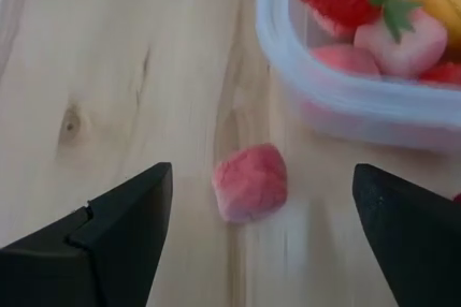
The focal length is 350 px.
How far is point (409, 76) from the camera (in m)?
0.129
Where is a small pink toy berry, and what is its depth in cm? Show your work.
Position in the image: (249, 181)
Endpoints: (215, 192), (287, 174)
Size in the image = sqrt((287 - 215)**2 + (192 - 174)**2) = 74 px
Real size ~ 2.7 cm
Depth = focal length * real size / size in the image = 350 * 2.7 / 74 = 12.8 cm
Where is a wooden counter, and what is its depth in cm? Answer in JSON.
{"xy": [47, 82], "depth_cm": 15.4}
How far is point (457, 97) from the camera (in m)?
0.080
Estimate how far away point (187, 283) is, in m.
0.125
